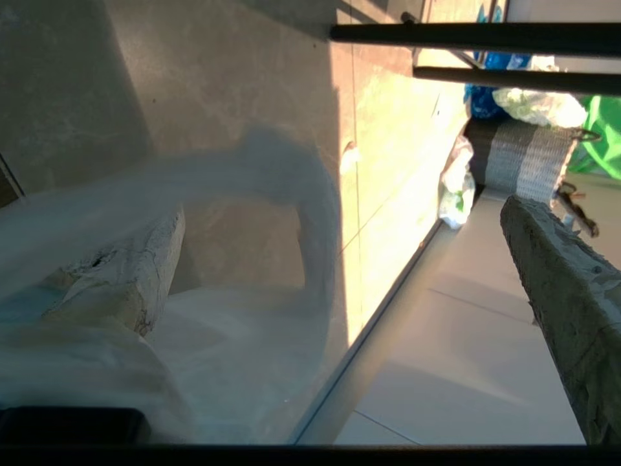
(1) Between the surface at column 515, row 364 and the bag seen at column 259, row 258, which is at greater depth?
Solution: the surface at column 515, row 364
